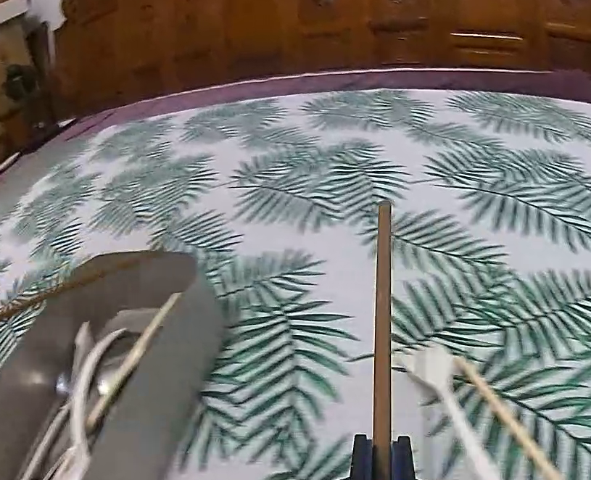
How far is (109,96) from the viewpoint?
171.0 cm

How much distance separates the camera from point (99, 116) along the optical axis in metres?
1.659

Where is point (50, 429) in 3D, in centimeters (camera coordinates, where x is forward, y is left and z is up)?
(24.6, 16.9, -11.1)

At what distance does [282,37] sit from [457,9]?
534 mm

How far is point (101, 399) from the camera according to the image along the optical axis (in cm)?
24.5

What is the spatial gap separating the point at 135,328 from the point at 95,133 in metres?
0.738

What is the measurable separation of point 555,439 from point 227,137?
1.795 feet

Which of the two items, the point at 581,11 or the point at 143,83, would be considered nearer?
the point at 581,11

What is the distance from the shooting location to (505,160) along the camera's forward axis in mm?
408

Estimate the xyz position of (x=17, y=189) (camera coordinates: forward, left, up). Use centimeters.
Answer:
(77.8, 56.5, 13.3)

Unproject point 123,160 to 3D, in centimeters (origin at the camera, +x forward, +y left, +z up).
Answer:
(66.3, 27.1, 13.4)

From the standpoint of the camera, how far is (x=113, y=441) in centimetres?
18.1

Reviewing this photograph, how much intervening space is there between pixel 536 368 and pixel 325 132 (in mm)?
402

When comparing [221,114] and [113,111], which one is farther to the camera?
[113,111]

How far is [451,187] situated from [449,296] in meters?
0.143

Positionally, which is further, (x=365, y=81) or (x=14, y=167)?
(x=14, y=167)

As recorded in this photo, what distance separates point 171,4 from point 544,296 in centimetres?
163.5

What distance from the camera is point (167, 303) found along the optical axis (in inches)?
11.52

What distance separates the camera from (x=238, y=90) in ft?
4.289

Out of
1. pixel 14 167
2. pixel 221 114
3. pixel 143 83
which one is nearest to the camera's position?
pixel 221 114

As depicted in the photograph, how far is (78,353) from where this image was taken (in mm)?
273

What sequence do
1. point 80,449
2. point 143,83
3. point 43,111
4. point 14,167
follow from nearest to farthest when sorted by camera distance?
1. point 80,449
2. point 14,167
3. point 143,83
4. point 43,111

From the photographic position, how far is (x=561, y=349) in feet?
0.709
